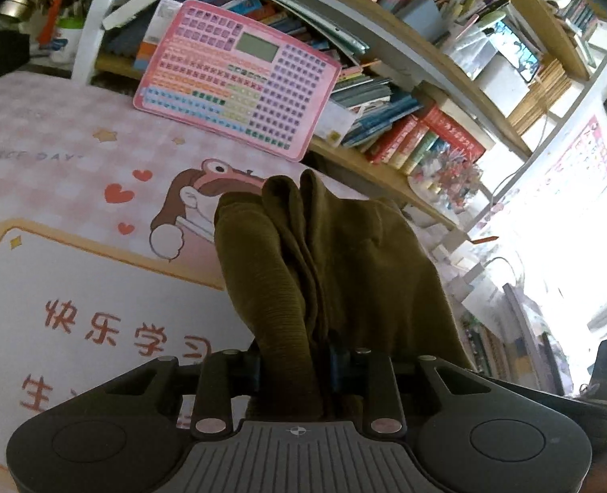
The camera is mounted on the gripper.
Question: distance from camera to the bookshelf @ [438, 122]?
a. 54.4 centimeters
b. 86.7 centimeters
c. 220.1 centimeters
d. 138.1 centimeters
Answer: a.

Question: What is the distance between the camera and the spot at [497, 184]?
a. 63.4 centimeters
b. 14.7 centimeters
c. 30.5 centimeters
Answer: a.

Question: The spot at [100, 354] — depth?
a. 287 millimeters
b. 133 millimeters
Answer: b.

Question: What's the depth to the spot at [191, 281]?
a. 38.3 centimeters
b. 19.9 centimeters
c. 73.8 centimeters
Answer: b.

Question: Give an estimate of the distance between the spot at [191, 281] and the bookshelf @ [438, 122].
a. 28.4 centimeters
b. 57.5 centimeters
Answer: b.

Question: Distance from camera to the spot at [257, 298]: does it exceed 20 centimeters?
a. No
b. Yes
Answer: a.

